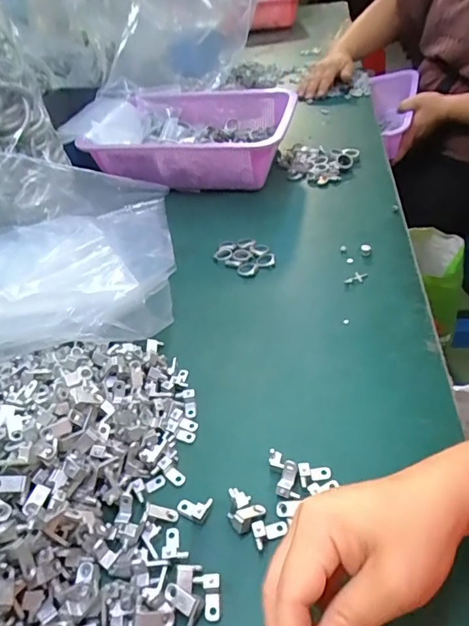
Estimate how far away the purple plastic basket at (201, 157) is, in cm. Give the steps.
Edges: (76, 141), (282, 141)
Actual size ≈ 31.5 cm
Size in the image = 282 − 76 = 206 px
Focal length ≈ 470 px
Depth = focal length × actual size ÷ size in the image = 470 × 31.5 ÷ 206 = 71.9 cm
